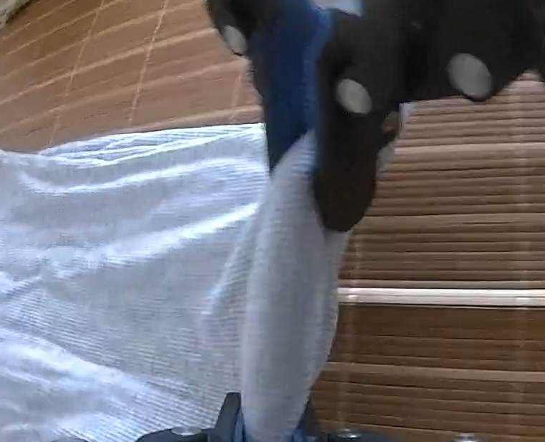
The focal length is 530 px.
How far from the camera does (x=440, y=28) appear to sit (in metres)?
0.06

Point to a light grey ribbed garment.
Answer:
(70, 279)

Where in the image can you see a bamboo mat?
(518, 335)

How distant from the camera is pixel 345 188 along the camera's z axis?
3.46 inches

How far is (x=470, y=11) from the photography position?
0.05 m

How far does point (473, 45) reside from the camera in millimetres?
56
